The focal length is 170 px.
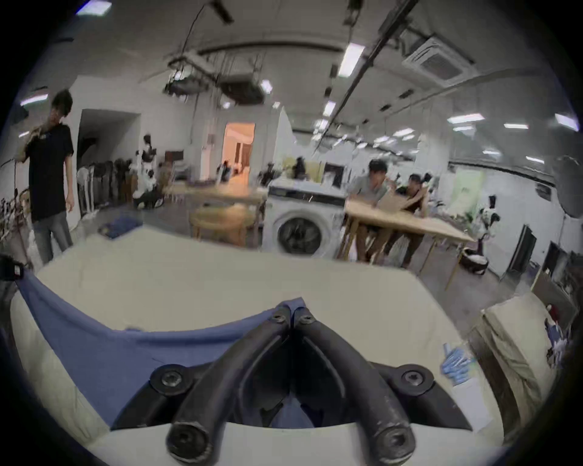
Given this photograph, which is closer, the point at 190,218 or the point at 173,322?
the point at 173,322

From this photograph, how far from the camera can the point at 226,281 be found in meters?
0.602

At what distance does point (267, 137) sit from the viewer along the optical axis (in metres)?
5.376

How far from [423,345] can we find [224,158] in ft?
22.451

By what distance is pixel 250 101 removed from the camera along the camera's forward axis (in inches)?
182.90

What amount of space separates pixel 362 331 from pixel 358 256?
4.515 feet

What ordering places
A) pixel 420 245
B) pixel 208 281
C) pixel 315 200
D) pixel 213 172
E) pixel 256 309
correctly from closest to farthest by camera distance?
pixel 256 309 → pixel 208 281 → pixel 315 200 → pixel 420 245 → pixel 213 172

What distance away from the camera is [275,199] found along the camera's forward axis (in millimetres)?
1216

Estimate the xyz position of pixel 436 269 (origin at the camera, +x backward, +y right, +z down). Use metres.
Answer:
(-2.081, 2.317, 0.587)

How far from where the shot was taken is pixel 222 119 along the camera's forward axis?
16.526ft

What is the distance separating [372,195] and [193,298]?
1.907 m

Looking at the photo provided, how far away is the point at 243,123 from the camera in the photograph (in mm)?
5207

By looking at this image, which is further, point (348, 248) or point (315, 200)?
point (348, 248)

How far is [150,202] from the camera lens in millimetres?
2697

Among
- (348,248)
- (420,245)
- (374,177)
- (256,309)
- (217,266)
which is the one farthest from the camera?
(420,245)

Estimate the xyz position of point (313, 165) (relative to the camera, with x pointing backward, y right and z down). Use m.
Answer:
(-7.006, 0.936, -2.914)

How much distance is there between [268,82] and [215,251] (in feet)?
28.455

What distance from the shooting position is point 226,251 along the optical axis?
2.657 ft

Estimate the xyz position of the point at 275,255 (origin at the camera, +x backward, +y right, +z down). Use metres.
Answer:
(-0.849, -0.080, 0.110)

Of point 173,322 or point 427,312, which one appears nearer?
point 173,322

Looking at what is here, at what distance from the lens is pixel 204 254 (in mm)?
747

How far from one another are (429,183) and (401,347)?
4342 millimetres

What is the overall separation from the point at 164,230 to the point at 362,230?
8.602 ft
